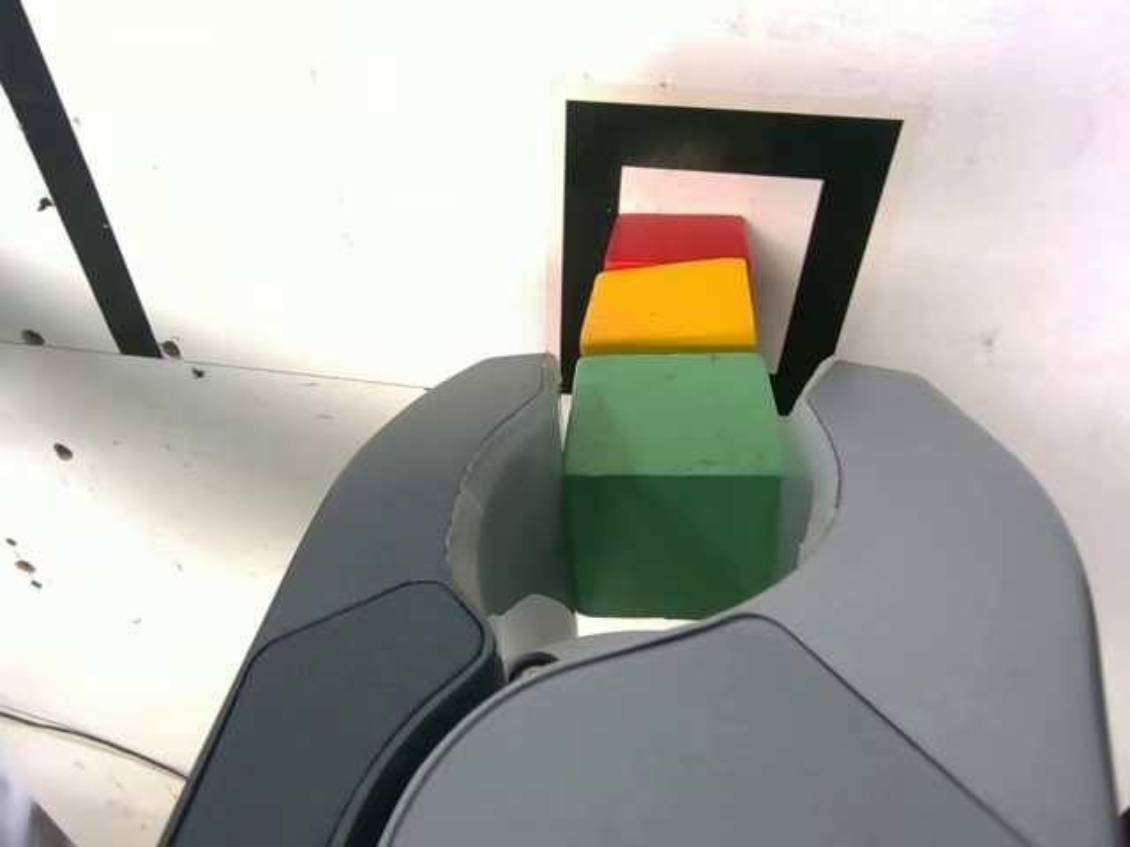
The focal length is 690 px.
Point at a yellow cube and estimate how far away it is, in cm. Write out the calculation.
Location: (689, 307)
Opposite edges: (589, 309), (753, 305)
Apparent size = √((753 − 589)² + (309 − 305)²) = 164 px
Real size ≈ 4.0 cm
Depth = focal length × real size ÷ apparent size = 690 × 4.0 ÷ 164 = 16.8 cm
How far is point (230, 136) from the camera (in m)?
0.23
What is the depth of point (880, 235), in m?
0.21
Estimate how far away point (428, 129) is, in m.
0.22
